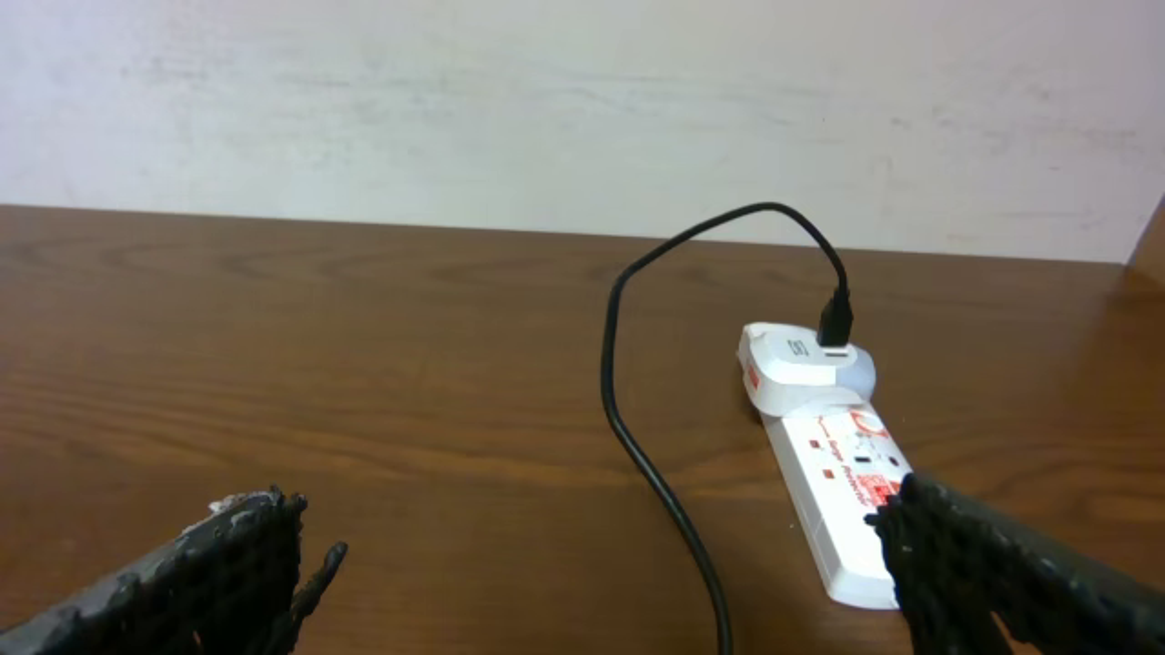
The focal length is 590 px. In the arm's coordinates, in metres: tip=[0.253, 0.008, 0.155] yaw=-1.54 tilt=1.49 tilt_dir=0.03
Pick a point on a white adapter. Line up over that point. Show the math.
White adapter: pixel (810, 381)
Going straight down, the gripper lands: below the picture
Error right in the picture ≈ 0.132 m
Error up in the picture ≈ 0.207 m
Picture right, in the arm's axes = (cos(yaw), sin(yaw)) = (cos(-1.54), sin(-1.54)) = (0.031, -1.000)
Picture up, in the arm's axes = (-sin(yaw), cos(yaw)) = (1.000, 0.031)
Move = error right * picture right + error up * picture up = 0.132 * (0.031, -1.000) + 0.207 * (1.000, 0.031) = (0.211, -0.126) m
New position = tip + move = (0.253, 0.008) + (0.211, -0.126) = (0.464, -0.118) m
Length of the move = sqrt(0.211^2 + (-0.126)^2) = 0.246 m
Lined up before moving (within 0.02 m)? 0.246 >= 0.02, so no
